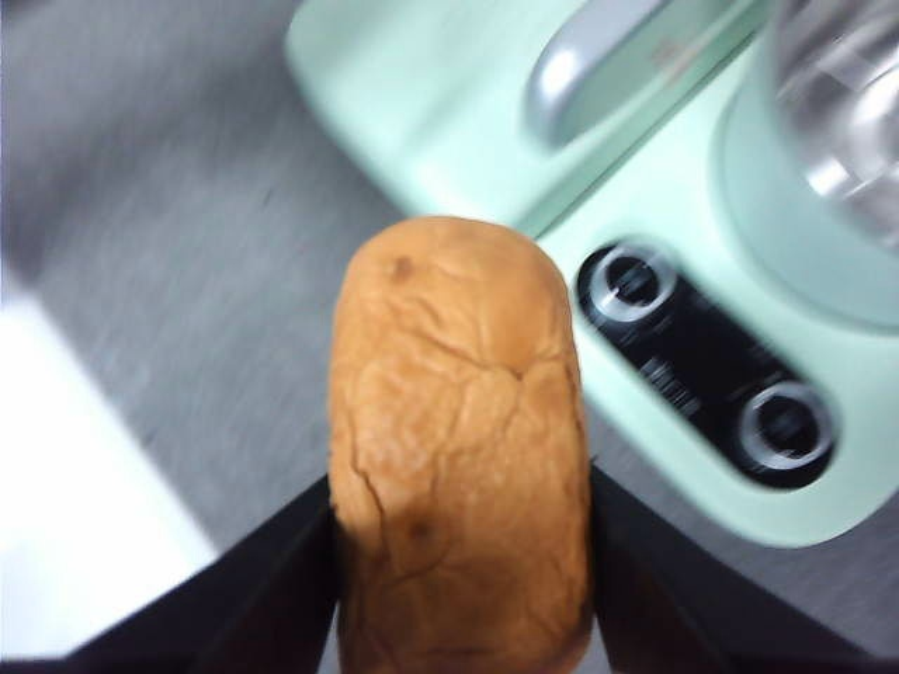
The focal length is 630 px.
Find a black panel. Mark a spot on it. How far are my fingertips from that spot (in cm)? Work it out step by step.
Where the fingertips would meet: pixel (465, 486), depth ≈ 12.3 cm
Black panel: pixel (710, 368), depth ≈ 28.0 cm
Ahead = object depth - fingertip depth = 28.0 - 12.3 = 15.7 cm
Right of the fingertips ≈ 10.9 cm
Down from the fingertips ≈ -1.5 cm
Straight-line distance = √(ahead² + right² + down²) = √(15.7² + 10.9² + (-1.5)²) = 19.2 cm
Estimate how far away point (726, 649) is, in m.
0.067
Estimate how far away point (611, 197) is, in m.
0.305
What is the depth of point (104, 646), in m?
0.068
